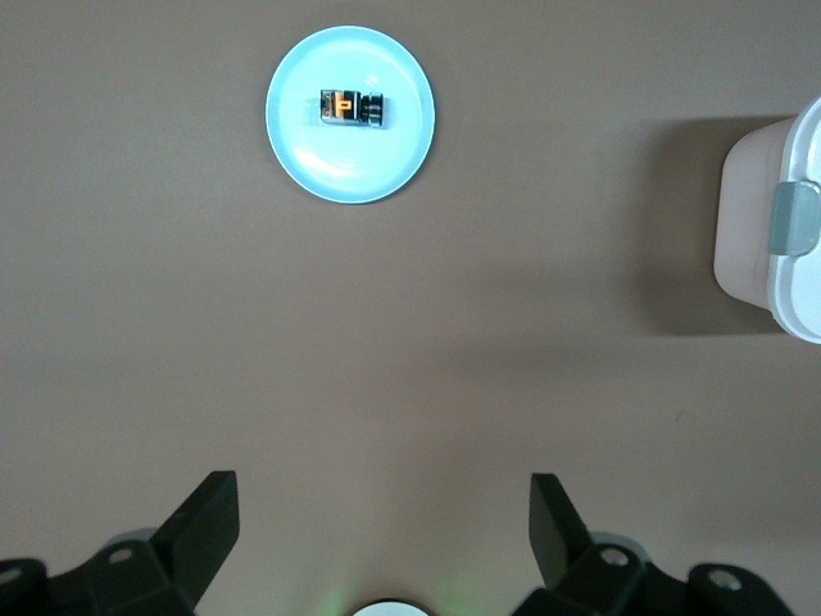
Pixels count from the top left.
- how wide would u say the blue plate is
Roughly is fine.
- Roughly 19 centimeters
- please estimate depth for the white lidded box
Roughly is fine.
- Roughly 45 centimeters
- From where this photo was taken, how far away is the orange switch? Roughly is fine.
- Roughly 52 centimeters
